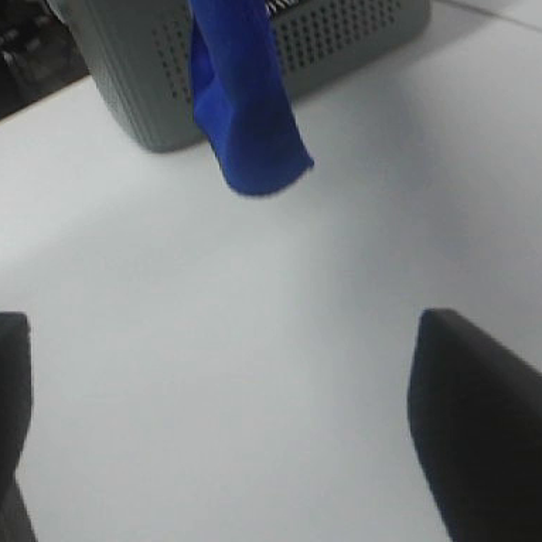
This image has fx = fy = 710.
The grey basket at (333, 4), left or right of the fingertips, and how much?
Right: 9.4 cm.
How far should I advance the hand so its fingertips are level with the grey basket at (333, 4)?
Around 43.6 cm.
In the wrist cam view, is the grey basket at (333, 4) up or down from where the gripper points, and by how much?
Up: 0.4 cm.
